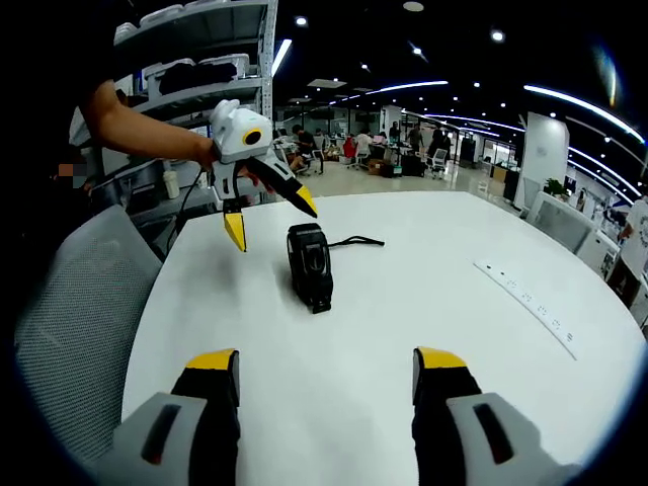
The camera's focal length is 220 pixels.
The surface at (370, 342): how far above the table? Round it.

0cm

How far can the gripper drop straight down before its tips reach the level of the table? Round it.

8cm

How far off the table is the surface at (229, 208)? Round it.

11cm

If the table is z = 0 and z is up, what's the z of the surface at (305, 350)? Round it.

0cm

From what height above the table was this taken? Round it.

20cm

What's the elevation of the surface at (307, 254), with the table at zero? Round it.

7cm

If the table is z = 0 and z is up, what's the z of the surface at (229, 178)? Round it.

15cm

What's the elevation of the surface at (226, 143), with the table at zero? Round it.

19cm

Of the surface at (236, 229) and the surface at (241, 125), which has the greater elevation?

the surface at (241, 125)

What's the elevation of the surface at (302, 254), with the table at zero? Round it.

7cm

